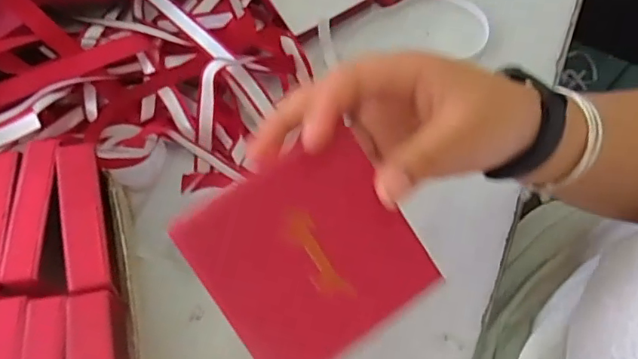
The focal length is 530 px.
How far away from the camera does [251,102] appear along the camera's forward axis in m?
0.40

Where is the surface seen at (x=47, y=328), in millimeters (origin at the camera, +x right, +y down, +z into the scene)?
(-143, 78, 277)

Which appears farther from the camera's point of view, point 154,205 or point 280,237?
point 154,205

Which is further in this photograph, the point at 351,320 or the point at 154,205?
the point at 154,205

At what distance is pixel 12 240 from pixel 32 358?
6.6 cm

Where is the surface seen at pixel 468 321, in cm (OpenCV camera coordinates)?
(10.5, 9.9, 37.8)

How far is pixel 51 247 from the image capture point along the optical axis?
0.30 metres

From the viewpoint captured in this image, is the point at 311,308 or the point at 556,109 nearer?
the point at 311,308

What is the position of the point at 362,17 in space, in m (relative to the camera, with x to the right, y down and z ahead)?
(0.040, -0.151, 0.485)

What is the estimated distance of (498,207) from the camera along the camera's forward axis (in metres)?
0.40

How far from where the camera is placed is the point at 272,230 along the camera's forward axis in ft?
0.74

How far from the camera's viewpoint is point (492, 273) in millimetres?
396

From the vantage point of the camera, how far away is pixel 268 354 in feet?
0.74

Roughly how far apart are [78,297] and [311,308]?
0.445 feet

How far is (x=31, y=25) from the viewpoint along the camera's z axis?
1.249 ft

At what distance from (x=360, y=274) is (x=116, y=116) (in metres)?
0.28

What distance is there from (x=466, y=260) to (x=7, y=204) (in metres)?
0.31

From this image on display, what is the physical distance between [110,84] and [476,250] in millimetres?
312

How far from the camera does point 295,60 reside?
0.44 metres

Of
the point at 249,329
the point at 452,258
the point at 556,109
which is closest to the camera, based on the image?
the point at 249,329

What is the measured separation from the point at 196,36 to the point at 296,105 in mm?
201

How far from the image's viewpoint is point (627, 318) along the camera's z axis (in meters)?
0.26

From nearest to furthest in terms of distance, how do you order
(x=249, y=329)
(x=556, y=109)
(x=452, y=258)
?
(x=249, y=329) → (x=556, y=109) → (x=452, y=258)
